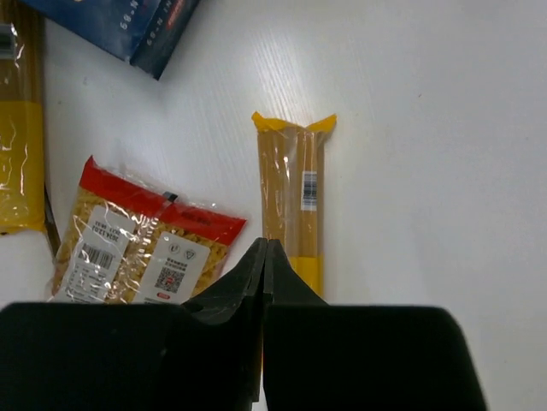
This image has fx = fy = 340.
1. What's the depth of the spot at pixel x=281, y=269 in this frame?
About 10.5 cm from the camera.
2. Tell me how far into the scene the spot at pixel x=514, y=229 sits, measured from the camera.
Roughly 34.6 cm from the viewpoint.
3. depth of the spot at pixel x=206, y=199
The depth is 37.2 cm.
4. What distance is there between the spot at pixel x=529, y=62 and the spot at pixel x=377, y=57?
About 15.5 cm, straight-line.
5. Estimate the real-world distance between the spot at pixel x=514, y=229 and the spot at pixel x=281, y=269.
Roughly 34.3 cm in a straight line.
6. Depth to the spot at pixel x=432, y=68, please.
35.0 cm.
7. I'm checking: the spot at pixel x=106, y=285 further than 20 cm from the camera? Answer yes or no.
Yes
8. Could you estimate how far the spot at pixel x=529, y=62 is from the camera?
34.2 cm or so.
